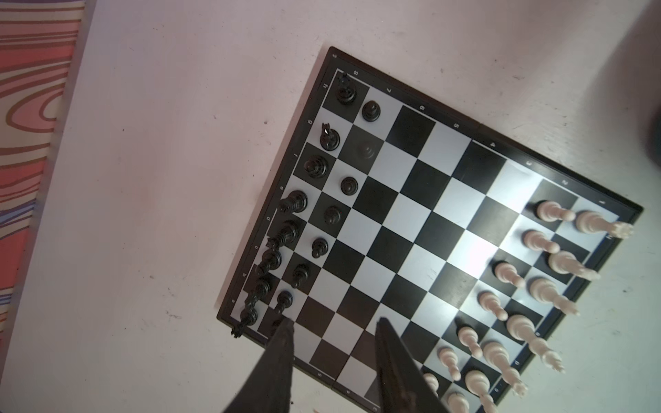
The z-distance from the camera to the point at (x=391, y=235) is 21.4 cm.
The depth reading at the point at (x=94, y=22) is 24.9 cm.
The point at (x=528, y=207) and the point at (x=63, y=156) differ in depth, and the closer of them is the point at (x=528, y=207).
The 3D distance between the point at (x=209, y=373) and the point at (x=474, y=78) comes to 41.5 cm.
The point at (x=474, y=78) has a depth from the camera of 20.3 cm.
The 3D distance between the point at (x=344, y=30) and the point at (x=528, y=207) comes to 21.8 cm.
